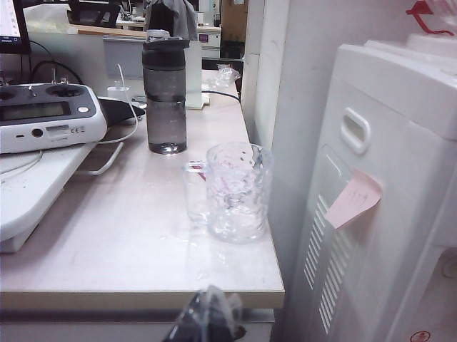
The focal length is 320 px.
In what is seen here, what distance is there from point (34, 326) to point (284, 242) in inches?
18.04

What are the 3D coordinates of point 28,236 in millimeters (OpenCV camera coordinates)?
(-234, 74, 370)

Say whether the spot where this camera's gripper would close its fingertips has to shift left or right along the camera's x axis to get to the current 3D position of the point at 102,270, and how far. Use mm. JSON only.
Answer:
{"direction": "left", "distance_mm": 126}

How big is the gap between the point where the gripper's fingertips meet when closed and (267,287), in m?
0.247

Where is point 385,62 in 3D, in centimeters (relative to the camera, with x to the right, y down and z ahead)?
(16.0, -11.7, 34.6)

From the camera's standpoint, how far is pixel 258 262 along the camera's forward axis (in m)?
0.356

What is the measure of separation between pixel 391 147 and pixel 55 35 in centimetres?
76.3

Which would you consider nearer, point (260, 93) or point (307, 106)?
point (307, 106)

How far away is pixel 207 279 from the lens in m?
0.331

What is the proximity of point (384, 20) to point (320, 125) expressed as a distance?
0.180 metres

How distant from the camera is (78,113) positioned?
0.446 metres

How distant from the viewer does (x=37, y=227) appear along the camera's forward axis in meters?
0.387

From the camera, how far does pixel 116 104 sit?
0.606m

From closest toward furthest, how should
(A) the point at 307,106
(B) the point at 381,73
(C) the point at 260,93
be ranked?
(B) the point at 381,73
(A) the point at 307,106
(C) the point at 260,93

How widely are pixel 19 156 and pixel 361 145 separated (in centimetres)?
43.1

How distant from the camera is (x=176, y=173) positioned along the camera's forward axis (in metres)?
0.527

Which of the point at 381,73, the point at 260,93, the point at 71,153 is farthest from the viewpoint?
the point at 260,93

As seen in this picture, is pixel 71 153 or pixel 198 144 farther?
pixel 198 144

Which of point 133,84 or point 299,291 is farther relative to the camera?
point 133,84

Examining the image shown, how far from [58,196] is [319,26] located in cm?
45.3

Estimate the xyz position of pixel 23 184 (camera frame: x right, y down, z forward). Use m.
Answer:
(-0.232, 0.014, 0.359)

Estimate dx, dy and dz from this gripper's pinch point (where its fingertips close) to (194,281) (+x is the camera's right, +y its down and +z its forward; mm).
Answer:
(-31, 72, 233)

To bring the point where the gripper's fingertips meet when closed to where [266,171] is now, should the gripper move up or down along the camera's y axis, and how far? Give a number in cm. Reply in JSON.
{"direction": "up", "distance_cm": 3.8}

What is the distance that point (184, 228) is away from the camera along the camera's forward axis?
0.400 metres

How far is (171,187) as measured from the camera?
0.489m

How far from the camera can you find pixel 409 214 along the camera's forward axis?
0.996 feet

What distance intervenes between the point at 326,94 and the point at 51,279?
1.515 feet
